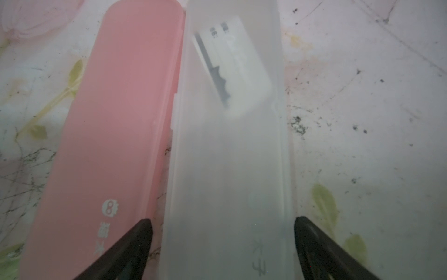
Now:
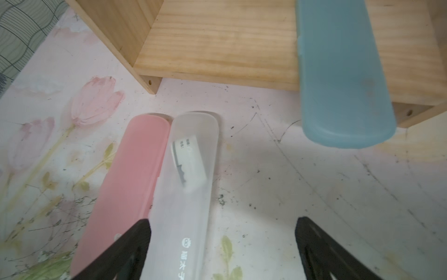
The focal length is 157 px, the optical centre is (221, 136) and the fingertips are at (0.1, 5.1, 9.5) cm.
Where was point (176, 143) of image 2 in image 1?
[201, 33]
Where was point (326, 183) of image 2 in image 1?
out of view
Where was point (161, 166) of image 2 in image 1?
[179, 74]
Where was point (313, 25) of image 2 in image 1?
out of view
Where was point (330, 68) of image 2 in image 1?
out of view
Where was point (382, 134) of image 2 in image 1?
out of view
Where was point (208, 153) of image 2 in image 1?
[268, 43]
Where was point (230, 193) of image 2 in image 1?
[313, 113]
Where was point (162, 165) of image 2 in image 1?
[180, 73]
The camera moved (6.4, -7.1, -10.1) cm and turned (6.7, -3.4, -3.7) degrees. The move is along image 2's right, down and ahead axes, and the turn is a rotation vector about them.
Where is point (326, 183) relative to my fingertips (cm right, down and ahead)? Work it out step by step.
In image 1: out of view, so can't triangulate
Depth by eye: about 20.2 cm
Right of the camera: about 13.7 cm
Down from the camera: about 5.7 cm
Offset = (right, down, depth) - fingertips = (13.7, 5.7, 20.2) - (0.1, 5.1, 9.5) = (13.6, 0.6, 10.7) cm
Between the fingers? no
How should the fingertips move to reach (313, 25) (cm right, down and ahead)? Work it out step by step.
In image 1: out of view, so can't triangulate
Depth by eye: about 18.7 cm
Right of the camera: about 11.1 cm
Down from the camera: about -12.4 cm
Offset = (right, down, depth) - fingertips = (11.1, -12.4, 18.7) - (0.1, 5.1, 9.5) = (11.0, -17.5, 9.2) cm
Between the fingers? no
